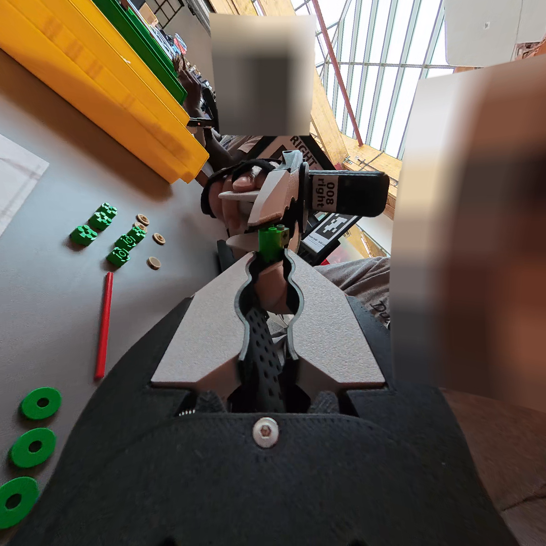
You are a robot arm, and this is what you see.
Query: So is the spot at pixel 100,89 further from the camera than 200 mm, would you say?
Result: yep
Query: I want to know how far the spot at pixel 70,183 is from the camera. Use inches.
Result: about 9.3 in
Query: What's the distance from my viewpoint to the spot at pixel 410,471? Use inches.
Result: about 1.7 in
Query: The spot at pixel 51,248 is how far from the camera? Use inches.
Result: about 7.0 in
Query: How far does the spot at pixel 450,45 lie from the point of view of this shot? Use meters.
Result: about 1.788 m
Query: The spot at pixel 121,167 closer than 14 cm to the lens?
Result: nope
